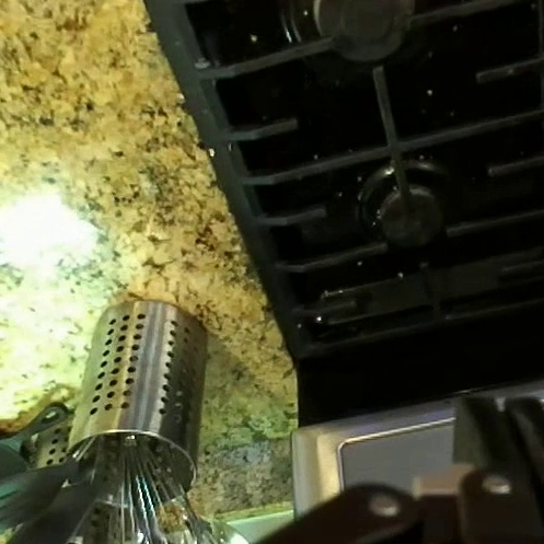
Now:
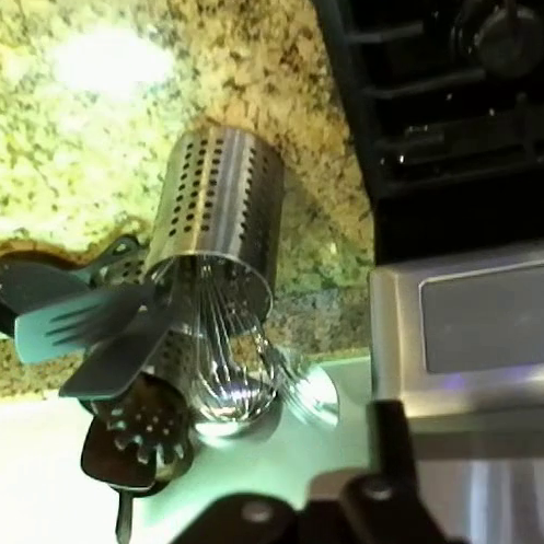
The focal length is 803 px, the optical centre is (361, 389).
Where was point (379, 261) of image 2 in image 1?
[302, 419]
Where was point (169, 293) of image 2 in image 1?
[93, 466]
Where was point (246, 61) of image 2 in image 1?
[164, 243]
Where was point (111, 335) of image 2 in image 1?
[33, 515]
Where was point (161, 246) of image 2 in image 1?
[83, 424]
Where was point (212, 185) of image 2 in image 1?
[134, 361]
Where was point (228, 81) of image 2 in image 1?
[147, 261]
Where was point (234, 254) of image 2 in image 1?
[155, 430]
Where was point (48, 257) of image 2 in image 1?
out of view
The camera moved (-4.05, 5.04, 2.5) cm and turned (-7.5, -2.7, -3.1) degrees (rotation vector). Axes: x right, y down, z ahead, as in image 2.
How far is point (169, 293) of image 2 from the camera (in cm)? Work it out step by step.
In image 1: (93, 466)
Lens distortion: small
Corrected for the turn = (93, 466) rotated by (7.5, 2.7, 3.1) degrees = (134, 347)
Disparity in y = 347 - 293 = 54 px
Pixels from centre = 347 - 389 = -42 px
Depth = (focal length * move down - pixels from centre * move ahead) / disparity = (803 * 5.04 - (-42) * 2.5) / 54 = (4047.12 - (-105)) / 54 = 4152.12 / 54 = 76.9 cm
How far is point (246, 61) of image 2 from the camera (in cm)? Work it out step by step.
In image 1: (164, 243)
Lens distortion: small
Corrected for the turn = (164, 243) rotated by (7.5, 2.7, 3.1) degrees = (209, 123)
Disparity in y = 123 - 61 = 62 px
Pixels from centre = 123 - 389 = -266 px
Depth = (focal length * move down - pixels from centre * move ahead) / disparity = (803 * 5.04 - (-266) * 2.5) / 62 = (4047.12 - (-665)) / 62 = 4712.12 / 62 = 76.0 cm
